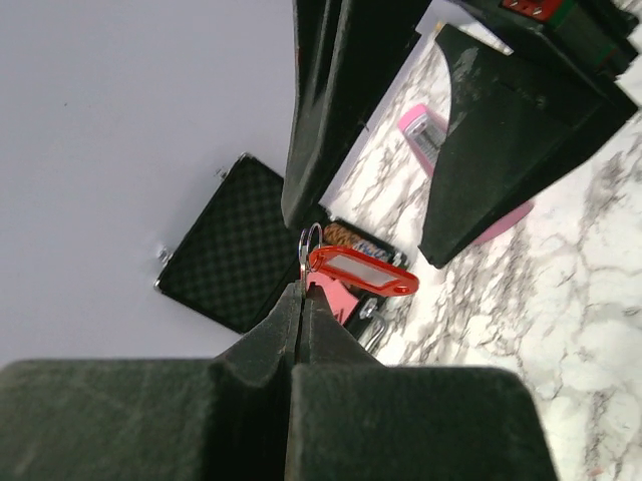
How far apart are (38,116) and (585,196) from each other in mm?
761

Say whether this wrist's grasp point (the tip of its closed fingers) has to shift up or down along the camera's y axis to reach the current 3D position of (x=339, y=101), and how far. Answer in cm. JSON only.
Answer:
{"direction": "up", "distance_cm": 5.5}

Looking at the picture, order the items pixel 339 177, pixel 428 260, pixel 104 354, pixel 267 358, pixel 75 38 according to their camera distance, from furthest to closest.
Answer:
pixel 339 177 → pixel 104 354 → pixel 75 38 → pixel 428 260 → pixel 267 358

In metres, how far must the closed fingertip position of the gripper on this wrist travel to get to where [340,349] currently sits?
0.06

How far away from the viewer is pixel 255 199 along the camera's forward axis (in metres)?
0.73

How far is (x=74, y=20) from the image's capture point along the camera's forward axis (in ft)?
1.88

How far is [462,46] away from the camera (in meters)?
0.17

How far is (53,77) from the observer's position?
575 mm

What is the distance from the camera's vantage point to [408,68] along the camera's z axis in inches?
35.51

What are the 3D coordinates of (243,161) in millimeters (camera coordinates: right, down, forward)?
(-144, -150, 704)

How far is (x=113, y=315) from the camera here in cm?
69.6

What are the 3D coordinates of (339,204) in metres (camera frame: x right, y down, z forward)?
(0.034, -0.086, 0.840)

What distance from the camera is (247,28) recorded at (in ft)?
2.29

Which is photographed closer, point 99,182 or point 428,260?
point 428,260

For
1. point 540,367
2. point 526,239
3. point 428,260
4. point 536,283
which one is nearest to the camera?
point 428,260

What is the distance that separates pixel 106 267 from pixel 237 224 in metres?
0.23

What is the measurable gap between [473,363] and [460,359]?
0.02 metres

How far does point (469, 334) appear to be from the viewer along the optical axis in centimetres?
49.7

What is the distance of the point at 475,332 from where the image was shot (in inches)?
19.41

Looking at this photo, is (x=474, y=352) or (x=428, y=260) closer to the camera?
(x=428, y=260)

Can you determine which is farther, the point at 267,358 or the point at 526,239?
the point at 526,239

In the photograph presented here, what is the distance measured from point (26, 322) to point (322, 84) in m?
0.72

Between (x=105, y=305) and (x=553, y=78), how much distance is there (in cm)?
73.7

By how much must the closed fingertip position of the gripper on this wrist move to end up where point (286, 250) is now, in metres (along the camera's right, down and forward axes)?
(-0.066, -0.010, 0.619)

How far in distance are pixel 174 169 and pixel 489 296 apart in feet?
1.81

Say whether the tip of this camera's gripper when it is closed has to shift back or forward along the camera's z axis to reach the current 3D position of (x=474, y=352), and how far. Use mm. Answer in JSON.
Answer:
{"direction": "forward", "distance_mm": 331}

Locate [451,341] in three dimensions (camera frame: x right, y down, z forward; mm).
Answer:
(167, 125, 509)
